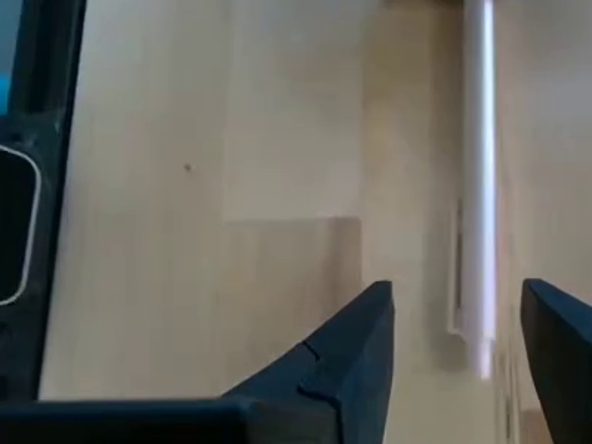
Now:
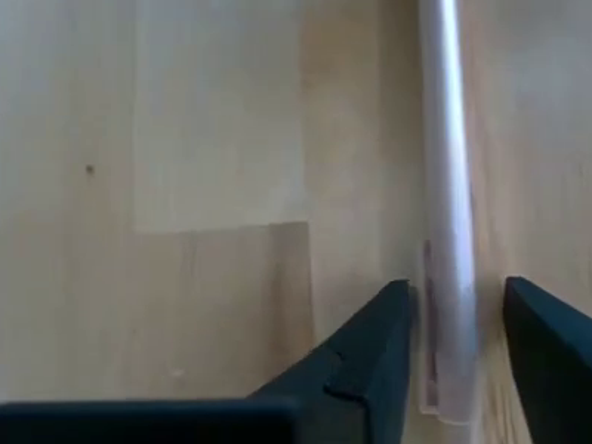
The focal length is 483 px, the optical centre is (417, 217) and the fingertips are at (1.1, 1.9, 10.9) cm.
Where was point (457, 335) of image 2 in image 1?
[479, 297]
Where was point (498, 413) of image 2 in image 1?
[506, 374]
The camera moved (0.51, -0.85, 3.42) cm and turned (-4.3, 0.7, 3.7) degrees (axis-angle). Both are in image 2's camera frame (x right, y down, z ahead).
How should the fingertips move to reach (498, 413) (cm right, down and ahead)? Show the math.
Same point in image 1: (506, 374)
Lens distortion: small
With the camera's turn undone = (506, 374) rotated by (4.3, -0.7, -3.7) degrees = (507, 329)
Shift in y = 329 - 413 = -84 px
Pixels from centre = 329 - 217 = 112 px
Depth = (focal length × move down - pixels from centre × move ahead) / shift = (483 × (-0.85) - 112 × 3.42) / (-84) = (-410.55 - 383.04) / (-84) = -793.59 / (-84) = 9.4 cm
Right of the camera = (x - centre x) × depth / focal length = (498 - 417) × 9.4 / 483 = 1.6 cm
Down from the camera = (y - centre y) × depth / focal length = (413 - 217) × 9.4 / 483 = 3.8 cm
From the fingertips = (right, down, depth) - fingertips = (1.6, 3.8, 9.4) - (1.1, 1.9, 10.9) = (0.5, 1.9, -1.5) cm
Would closing now pinch that exact spot? maybe
